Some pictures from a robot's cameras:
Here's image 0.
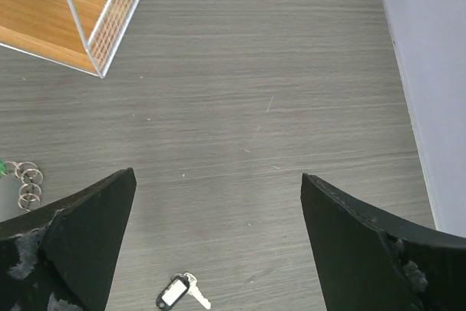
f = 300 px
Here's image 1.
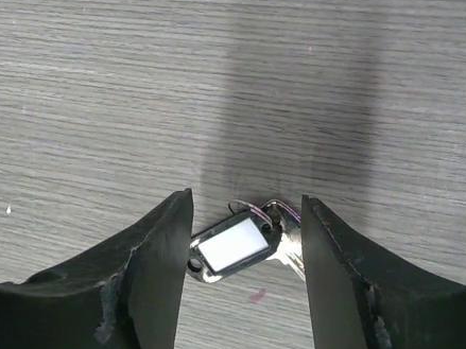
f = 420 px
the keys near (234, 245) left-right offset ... left: 0.004 m
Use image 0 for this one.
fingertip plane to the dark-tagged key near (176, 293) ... 0.014 m
